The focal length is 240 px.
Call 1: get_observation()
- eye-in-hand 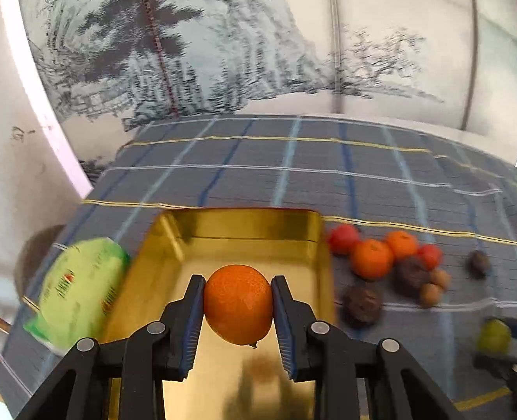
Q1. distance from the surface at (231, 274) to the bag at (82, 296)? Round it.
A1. approx. 0.18 meters

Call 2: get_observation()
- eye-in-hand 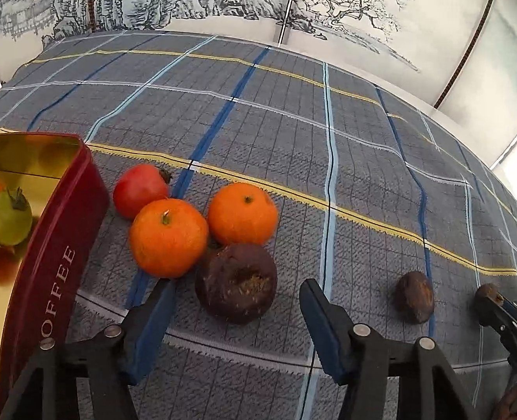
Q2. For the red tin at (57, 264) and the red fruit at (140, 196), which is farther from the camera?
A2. the red fruit

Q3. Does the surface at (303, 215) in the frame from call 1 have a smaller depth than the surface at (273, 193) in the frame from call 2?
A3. no

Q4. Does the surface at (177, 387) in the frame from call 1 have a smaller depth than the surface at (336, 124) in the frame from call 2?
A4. yes

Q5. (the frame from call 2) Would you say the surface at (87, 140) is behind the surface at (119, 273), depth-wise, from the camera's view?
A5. yes

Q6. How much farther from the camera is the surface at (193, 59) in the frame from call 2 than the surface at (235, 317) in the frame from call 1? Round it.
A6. 0.18 meters

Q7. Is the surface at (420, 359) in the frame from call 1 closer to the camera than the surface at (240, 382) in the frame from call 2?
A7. no

